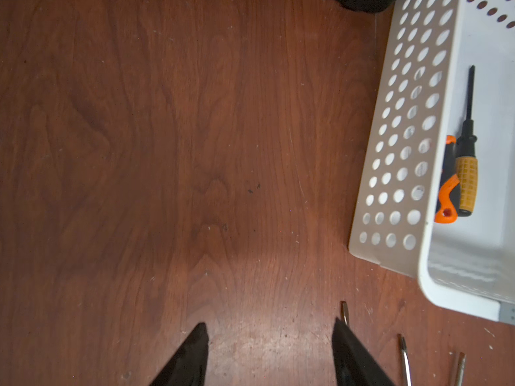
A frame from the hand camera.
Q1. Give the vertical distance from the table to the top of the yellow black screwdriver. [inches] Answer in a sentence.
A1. It reaches 0.9 inches.

